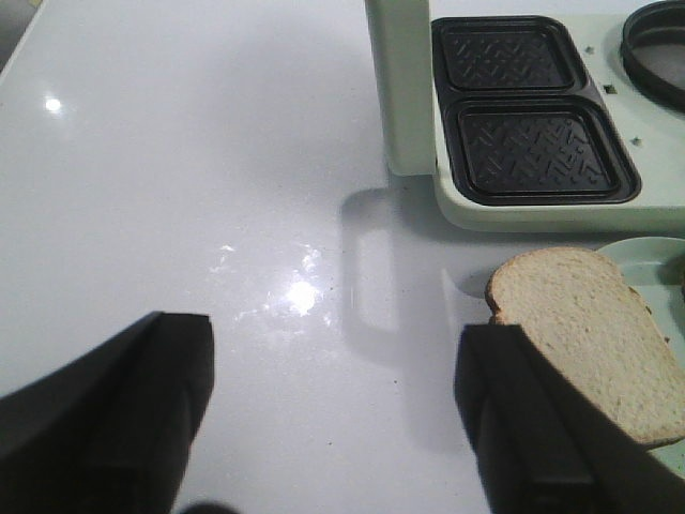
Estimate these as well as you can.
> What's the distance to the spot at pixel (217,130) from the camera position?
about 52.4 centimetres
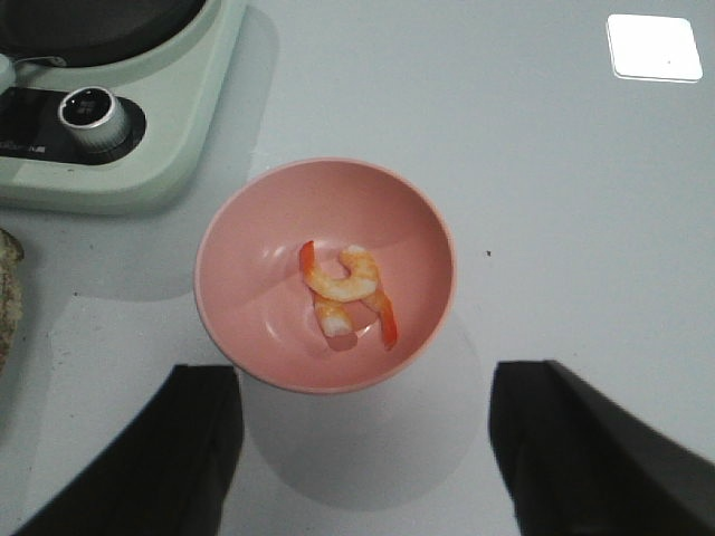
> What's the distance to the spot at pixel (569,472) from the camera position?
about 8.5 centimetres
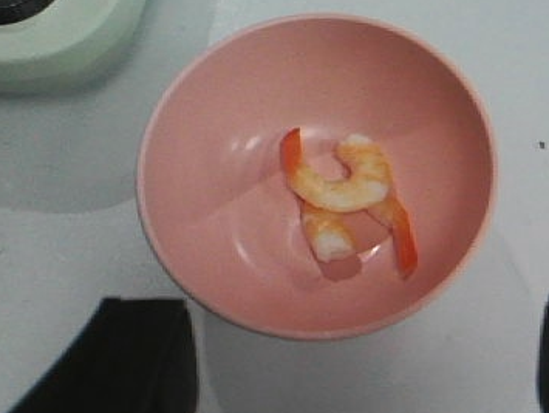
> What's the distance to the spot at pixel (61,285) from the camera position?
about 34.0 centimetres
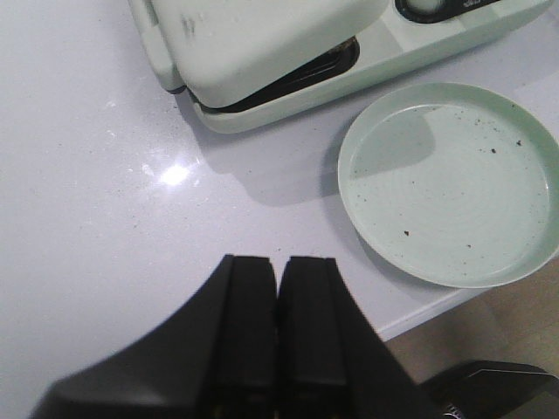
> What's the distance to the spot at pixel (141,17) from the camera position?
about 36.2 centimetres
